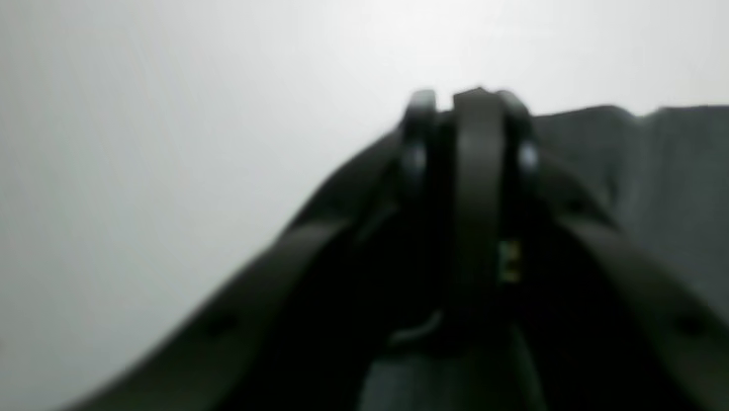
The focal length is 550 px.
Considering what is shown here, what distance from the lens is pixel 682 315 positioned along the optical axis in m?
0.062

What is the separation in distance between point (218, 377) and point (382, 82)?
0.118 m

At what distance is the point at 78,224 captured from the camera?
17.1 cm

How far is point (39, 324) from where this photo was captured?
174 millimetres

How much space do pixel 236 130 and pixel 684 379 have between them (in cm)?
13.9

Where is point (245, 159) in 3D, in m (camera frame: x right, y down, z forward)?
(-0.034, -0.014, 0.168)

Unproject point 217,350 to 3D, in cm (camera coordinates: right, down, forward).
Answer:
(-1.5, 1.6, 6.6)

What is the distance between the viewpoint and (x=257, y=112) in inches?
6.57

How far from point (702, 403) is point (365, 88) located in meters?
0.131

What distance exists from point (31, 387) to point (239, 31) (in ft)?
0.377

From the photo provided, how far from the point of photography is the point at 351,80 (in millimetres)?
165

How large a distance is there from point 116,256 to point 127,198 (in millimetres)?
17

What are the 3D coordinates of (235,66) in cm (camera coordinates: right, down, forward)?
(-3.7, -4.1, 16.6)

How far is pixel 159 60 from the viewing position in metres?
0.167

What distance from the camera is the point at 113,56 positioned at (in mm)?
167

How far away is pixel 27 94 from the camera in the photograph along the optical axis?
169 mm

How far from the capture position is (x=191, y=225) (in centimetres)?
17.0
